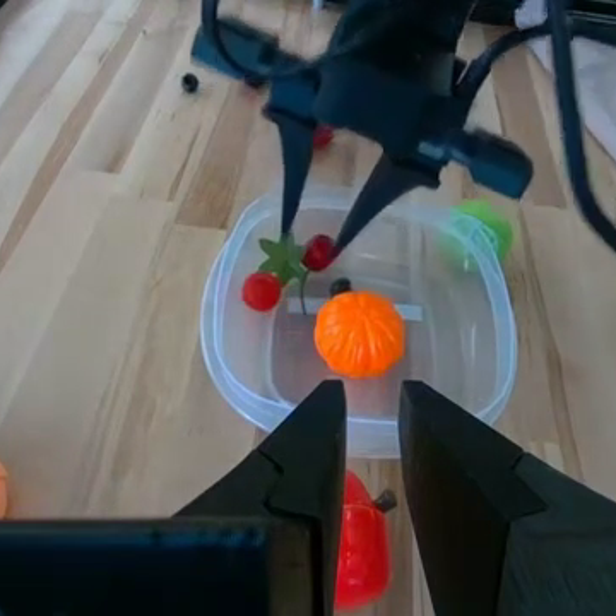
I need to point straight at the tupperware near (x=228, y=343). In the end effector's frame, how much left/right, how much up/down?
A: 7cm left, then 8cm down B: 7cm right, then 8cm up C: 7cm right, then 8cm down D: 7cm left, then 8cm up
A

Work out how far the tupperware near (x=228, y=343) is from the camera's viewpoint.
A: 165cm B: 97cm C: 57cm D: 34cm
D

